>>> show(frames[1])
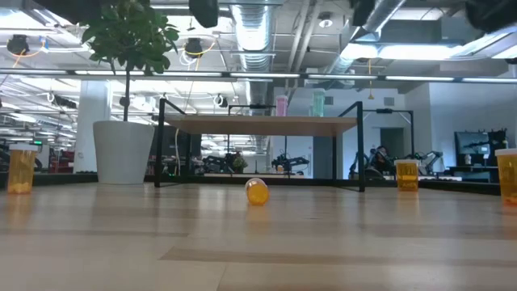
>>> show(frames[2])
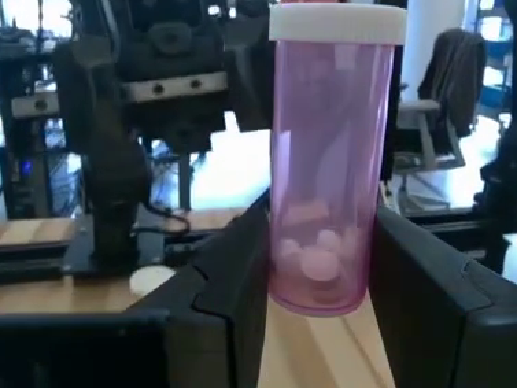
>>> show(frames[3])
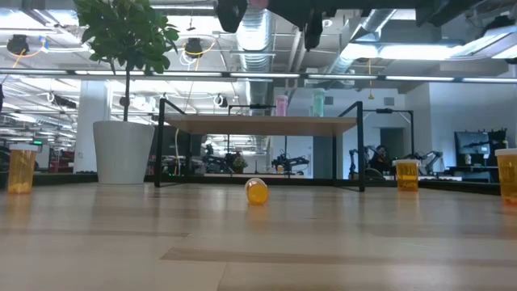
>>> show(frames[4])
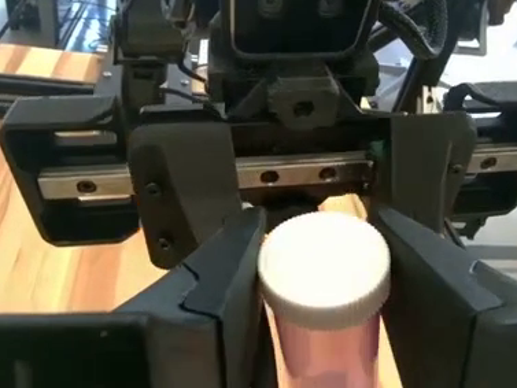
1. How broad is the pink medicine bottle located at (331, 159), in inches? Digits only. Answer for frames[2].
0.9
